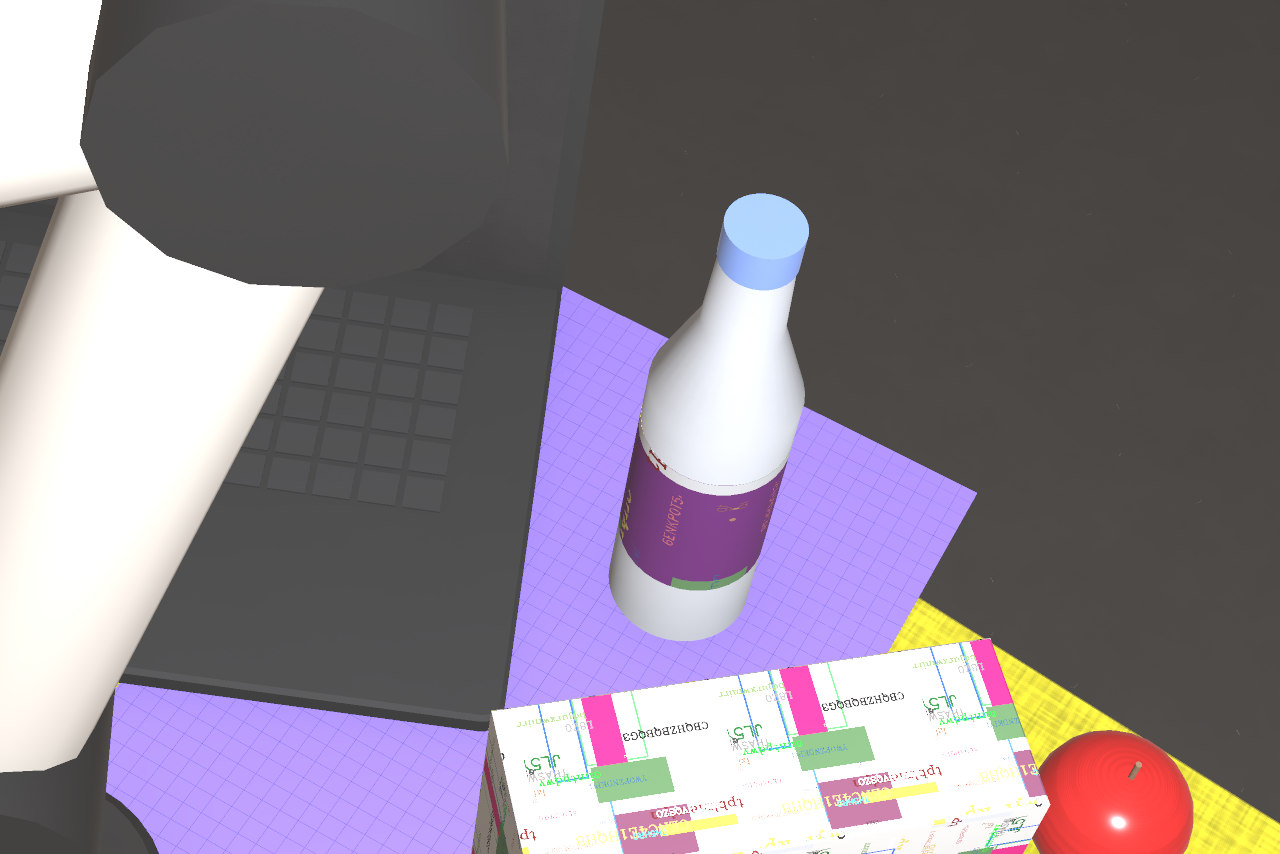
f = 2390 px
Please tell me the depth of the bottle @ (714, 435) as seen from the camera. Measure in inches. Round it.
Close to 35 inches.
How far away does point (1072, 483) sit from the point where this was shot (inches)? Round it.
It's 74 inches away.
Tell me which of point (93, 66) and point (258, 426) sits nearer to the lens.
Point (93, 66) is nearer the lens.
Which is more close to camera, point (34, 689) or point (948, 86)?
It looks like point (34, 689) is nearer.
Which one is more in the foreground, point (614, 131) or point (505, 667)?
Point (505, 667), by the look of it.
If you stretched a string from point (258, 426) straight to point (34, 689), how long would it be (inches)? Round it.
Somewhere around 14 inches.
